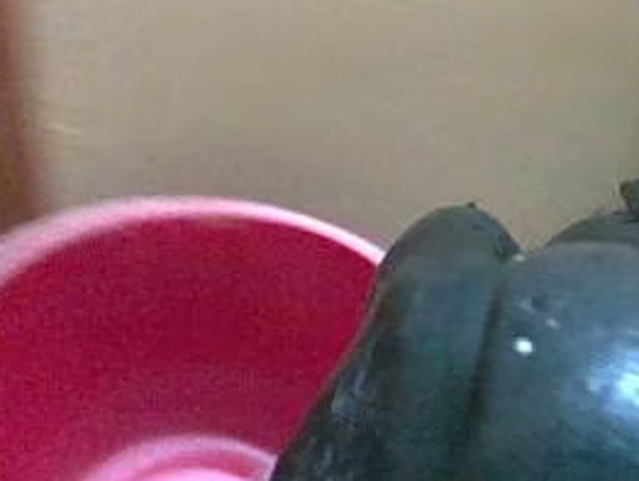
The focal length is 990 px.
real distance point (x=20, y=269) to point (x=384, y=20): 253 mm.
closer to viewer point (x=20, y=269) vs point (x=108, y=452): Point (x=20, y=269).
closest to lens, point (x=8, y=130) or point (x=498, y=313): Point (x=498, y=313).
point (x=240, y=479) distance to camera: 781 mm.
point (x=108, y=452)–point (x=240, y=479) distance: 99 mm.
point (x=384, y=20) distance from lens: 589 mm.
